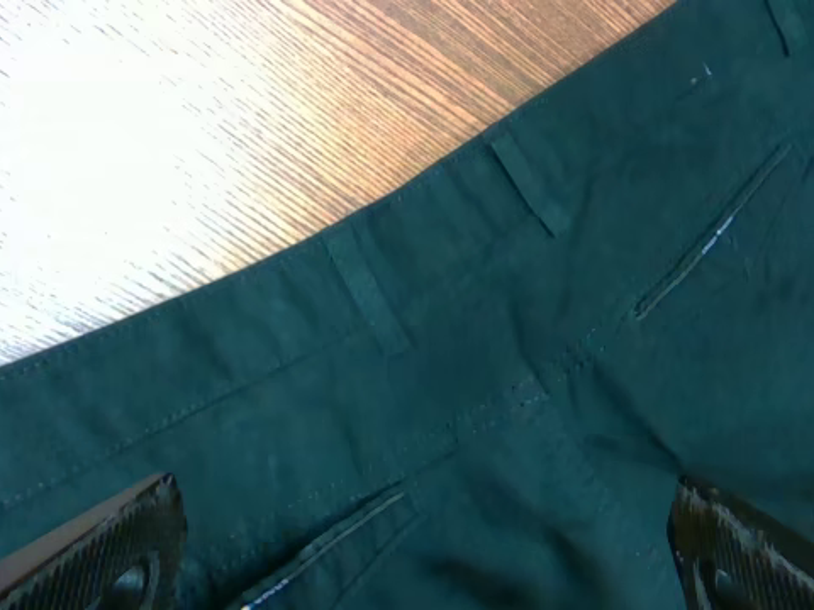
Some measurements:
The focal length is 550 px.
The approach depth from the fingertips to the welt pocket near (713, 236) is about 17.5 cm.
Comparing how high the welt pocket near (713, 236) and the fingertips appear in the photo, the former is higher.
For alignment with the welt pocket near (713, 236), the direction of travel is right.
